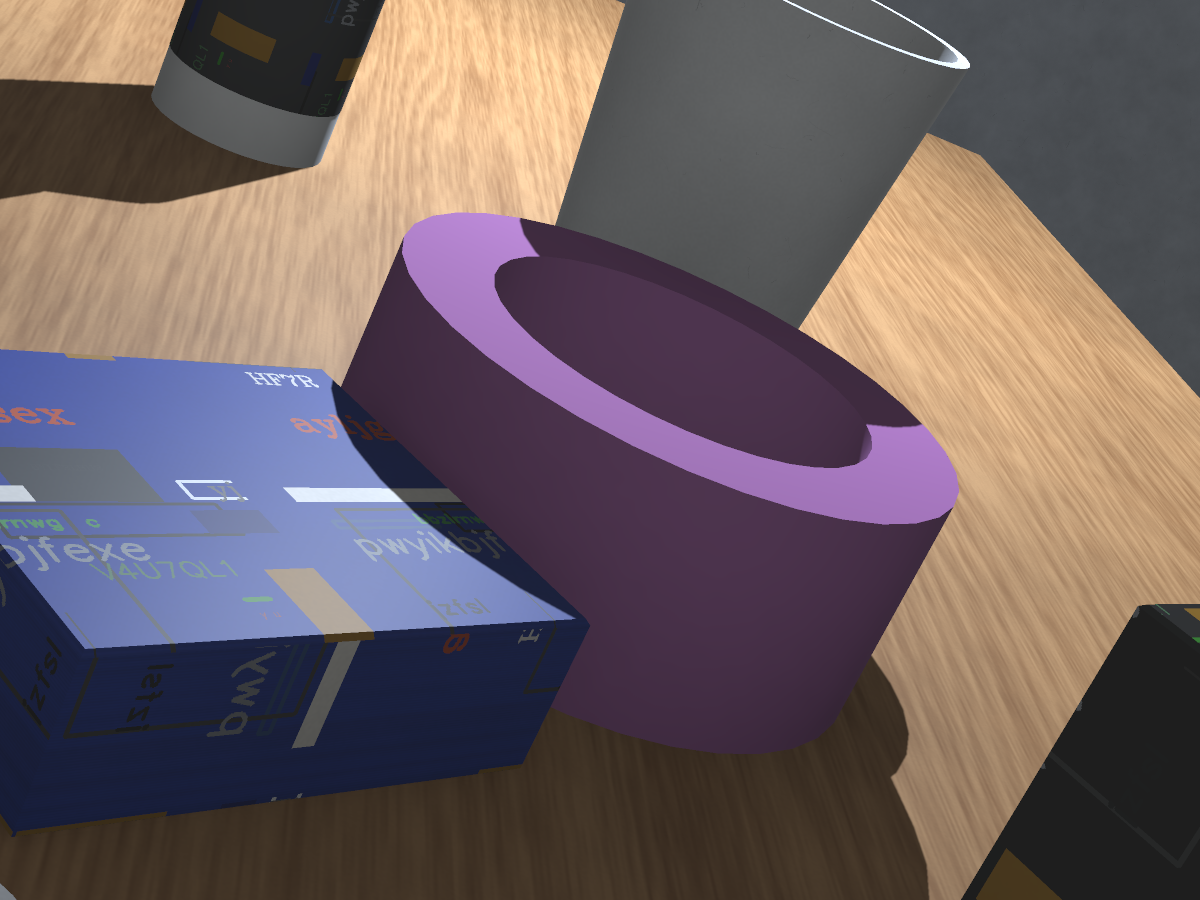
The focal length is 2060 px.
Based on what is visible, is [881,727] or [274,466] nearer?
[274,466]

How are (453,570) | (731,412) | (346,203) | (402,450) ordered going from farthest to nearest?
(346,203), (731,412), (402,450), (453,570)

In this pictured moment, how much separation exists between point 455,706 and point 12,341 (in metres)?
0.13

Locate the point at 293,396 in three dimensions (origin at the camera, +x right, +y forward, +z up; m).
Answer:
(-0.050, 0.336, 0.009)

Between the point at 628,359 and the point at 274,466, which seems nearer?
the point at 274,466

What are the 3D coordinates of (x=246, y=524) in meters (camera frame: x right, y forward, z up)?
(-0.050, 0.289, -0.010)

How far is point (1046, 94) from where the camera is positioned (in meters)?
2.90

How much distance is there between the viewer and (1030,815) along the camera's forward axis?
0.909ft

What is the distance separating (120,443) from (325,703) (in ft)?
0.17

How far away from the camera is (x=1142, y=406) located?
2.326 ft

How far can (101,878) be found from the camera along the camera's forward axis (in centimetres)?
25.4

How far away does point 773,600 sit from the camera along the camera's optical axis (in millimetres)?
339

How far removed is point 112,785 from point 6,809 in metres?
0.01

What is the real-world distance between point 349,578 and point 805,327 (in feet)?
1.14

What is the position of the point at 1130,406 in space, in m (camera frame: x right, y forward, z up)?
(0.181, 0.702, 0.015)

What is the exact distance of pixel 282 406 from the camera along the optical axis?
33.1 centimetres

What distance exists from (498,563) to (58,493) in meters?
0.07

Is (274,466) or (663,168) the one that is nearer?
(274,466)

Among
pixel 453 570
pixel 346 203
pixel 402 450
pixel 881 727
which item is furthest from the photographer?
pixel 346 203

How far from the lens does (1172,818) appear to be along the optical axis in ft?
0.86

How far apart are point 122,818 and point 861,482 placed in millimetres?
147

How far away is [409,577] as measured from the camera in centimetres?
29.6

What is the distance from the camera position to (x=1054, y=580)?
0.51 metres
